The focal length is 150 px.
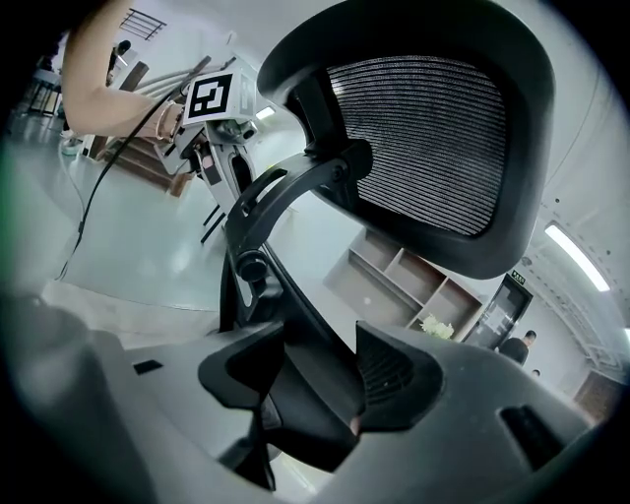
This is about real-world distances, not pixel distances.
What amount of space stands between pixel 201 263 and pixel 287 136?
3.00m

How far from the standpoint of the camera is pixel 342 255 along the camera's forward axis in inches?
43.56

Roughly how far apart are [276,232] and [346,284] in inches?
37.39

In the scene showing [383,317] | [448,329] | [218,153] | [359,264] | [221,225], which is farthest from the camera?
[221,225]

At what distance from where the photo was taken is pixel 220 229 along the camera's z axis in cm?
164.6

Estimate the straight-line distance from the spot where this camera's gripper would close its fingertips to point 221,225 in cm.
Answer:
208.2

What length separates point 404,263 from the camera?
34.45 inches

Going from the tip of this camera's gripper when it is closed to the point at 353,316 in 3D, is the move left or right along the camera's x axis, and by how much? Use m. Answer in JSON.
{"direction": "right", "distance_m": 0.242}

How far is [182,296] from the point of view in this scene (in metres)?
0.80

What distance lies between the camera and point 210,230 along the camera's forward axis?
122.9cm

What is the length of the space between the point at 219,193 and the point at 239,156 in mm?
79

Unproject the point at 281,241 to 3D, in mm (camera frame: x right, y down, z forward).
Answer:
(-406, -105, 1568)

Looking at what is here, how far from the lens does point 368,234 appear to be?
3.606ft

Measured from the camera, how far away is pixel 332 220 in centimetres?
127.5

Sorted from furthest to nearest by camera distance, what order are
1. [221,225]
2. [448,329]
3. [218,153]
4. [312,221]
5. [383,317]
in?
[221,225], [312,221], [383,317], [448,329], [218,153]

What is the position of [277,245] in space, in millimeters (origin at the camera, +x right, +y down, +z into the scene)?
(-456, -64, 1591)

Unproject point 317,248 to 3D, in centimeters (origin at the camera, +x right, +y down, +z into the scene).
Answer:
(-1.2, -2.5, 128.6)

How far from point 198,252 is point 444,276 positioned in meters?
1.92

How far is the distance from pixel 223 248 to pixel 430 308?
184.3 cm

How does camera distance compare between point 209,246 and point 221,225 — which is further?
point 221,225

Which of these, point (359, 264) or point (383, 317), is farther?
point (359, 264)

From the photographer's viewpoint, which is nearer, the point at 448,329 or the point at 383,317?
the point at 448,329

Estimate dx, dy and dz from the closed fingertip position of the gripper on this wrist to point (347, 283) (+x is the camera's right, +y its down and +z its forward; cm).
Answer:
(23.0, 19.7, 100.7)

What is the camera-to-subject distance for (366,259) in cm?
105.9

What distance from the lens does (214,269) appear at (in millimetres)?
1154

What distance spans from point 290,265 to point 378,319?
896 millimetres

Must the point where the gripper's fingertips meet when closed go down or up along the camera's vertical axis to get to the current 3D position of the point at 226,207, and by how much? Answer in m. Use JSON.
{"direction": "up", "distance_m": 0.113}
